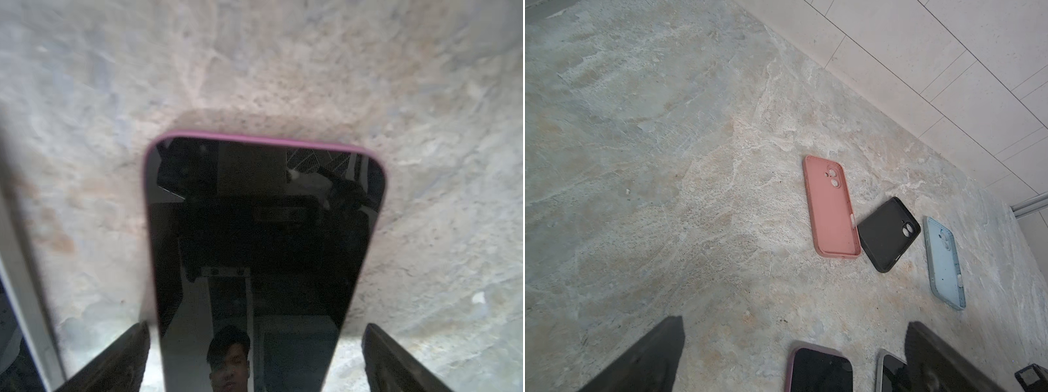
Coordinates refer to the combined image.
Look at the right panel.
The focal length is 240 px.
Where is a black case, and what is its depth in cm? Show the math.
Pixel: (889, 233)
Opposite edges: (872, 213), (903, 253)
Size in pixels = √((903 − 872)² + (253 − 213)²) = 51 px
Real size ≈ 7.8 cm
Depth = focal length × real size ÷ size in pixels = 240 × 7.8 ÷ 51 = 36.7 cm
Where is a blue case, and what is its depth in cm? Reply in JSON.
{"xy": [945, 261], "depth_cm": 43.8}
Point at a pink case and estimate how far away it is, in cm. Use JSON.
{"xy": [830, 208], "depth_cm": 35.4}
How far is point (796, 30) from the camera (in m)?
0.547
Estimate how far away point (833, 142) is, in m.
0.441
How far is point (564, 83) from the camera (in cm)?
24.7
